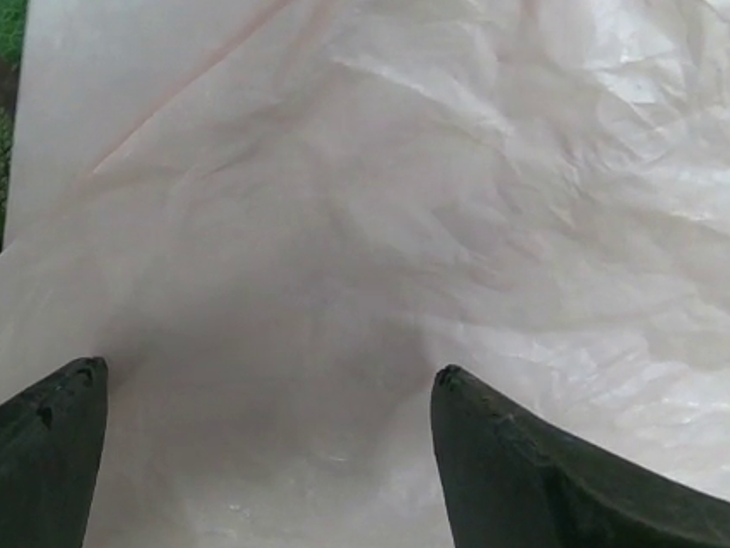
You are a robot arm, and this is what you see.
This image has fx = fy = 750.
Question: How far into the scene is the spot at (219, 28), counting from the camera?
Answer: About 0.130m.

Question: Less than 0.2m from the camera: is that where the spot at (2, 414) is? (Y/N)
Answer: Y.

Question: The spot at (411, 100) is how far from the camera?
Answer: About 0.136m.

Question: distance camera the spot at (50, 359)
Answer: About 0.139m.

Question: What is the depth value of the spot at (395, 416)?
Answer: About 0.156m.

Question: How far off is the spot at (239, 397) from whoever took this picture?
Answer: About 0.152m.

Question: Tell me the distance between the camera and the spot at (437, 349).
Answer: About 0.153m.

